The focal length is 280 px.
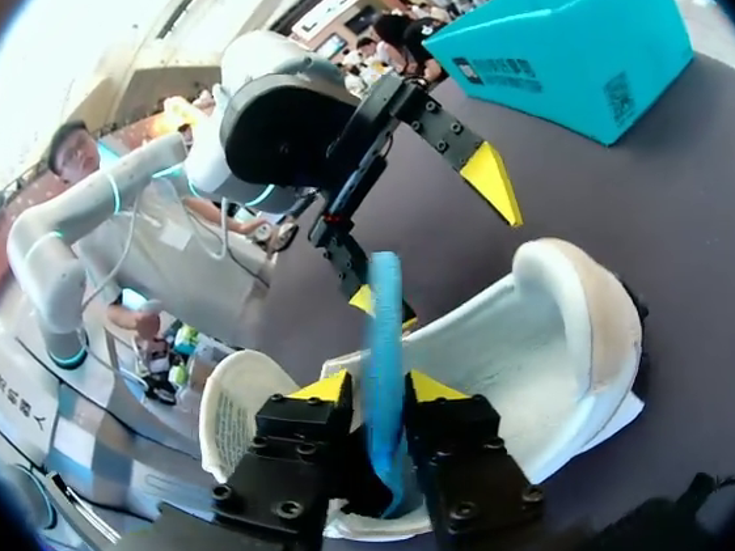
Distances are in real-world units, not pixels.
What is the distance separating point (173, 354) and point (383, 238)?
7.027 feet

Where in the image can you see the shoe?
[557,343]

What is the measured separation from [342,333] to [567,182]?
1.001 ft

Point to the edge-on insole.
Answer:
[385,322]

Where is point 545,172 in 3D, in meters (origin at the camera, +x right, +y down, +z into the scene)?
(0.177, -0.103, 0.219)

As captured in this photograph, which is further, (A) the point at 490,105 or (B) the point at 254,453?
(A) the point at 490,105

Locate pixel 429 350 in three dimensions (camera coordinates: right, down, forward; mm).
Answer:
(30, 37, 130)

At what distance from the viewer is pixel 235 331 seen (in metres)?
0.825

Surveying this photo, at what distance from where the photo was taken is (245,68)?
194 mm

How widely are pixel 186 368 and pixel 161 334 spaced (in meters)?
0.404

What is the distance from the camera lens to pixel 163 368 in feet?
5.474

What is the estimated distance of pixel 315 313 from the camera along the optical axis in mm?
426

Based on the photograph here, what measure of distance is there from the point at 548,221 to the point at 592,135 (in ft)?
0.382

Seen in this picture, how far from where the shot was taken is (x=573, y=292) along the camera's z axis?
6.0 centimetres

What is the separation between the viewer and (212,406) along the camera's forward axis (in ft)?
0.261

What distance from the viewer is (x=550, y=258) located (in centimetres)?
6.9

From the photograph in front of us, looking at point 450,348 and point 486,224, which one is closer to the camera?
point 450,348

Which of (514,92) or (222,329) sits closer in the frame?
(514,92)

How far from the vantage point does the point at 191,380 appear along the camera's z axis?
154.8 centimetres
